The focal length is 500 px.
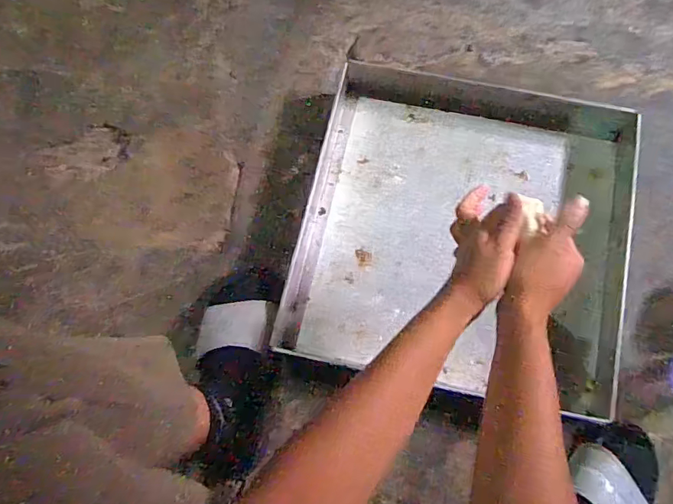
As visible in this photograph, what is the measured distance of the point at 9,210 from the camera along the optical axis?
0.807 meters

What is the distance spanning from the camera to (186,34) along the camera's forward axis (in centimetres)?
84.2

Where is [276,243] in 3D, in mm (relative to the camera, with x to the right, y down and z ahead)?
(-86, -14, 742)

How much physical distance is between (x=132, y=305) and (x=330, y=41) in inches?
20.27

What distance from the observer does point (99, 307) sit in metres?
0.737

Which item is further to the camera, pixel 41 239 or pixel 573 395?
pixel 41 239

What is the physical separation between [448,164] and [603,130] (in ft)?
0.774

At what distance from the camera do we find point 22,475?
373mm

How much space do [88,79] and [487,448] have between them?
83.2cm

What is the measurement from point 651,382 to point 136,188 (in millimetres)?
820

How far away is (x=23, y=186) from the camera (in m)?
0.808

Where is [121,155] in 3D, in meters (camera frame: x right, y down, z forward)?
(-0.343, -0.157, 0.828)

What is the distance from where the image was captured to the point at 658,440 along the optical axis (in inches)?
25.56

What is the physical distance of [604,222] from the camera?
69.8cm

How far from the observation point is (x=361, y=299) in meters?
0.739

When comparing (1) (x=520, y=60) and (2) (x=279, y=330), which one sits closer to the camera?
(2) (x=279, y=330)

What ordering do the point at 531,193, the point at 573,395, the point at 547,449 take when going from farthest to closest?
the point at 531,193
the point at 573,395
the point at 547,449

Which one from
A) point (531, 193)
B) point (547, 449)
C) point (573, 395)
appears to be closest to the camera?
point (547, 449)

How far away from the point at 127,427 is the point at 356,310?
358 millimetres

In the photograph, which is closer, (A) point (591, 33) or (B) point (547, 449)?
(B) point (547, 449)

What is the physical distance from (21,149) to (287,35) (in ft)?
1.490

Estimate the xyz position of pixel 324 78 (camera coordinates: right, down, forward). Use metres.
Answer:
(-0.017, -0.282, 0.798)

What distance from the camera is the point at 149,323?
72.0 centimetres
